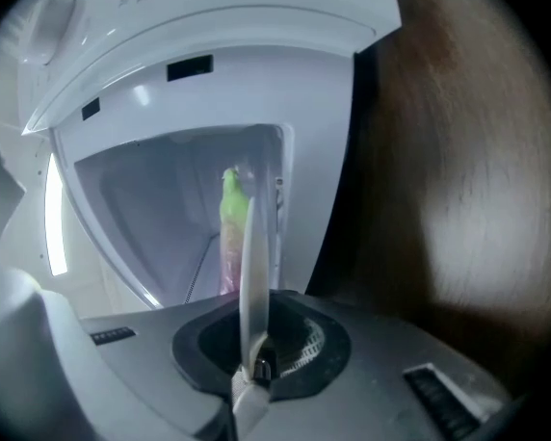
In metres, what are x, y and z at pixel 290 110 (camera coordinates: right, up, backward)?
(0.008, 0.054, -0.061)

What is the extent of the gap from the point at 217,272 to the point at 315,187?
330 millimetres

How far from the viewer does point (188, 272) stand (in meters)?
0.27

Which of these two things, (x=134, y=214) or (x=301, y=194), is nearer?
(x=301, y=194)

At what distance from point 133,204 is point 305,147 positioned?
19.9 cm

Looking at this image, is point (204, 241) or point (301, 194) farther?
point (204, 241)

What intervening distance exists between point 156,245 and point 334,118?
25.4 cm

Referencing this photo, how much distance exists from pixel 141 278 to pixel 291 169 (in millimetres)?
215

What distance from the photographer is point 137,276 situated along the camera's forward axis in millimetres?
130

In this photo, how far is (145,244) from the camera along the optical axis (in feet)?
0.50

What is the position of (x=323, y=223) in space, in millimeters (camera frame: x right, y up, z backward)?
(34, -2, -101)

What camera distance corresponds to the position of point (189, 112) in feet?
0.19

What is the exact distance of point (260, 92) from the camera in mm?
55

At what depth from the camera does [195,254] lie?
30.6 cm

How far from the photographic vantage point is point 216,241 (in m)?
0.39

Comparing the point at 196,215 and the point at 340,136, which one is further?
the point at 196,215

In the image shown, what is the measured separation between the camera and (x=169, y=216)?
0.22 m
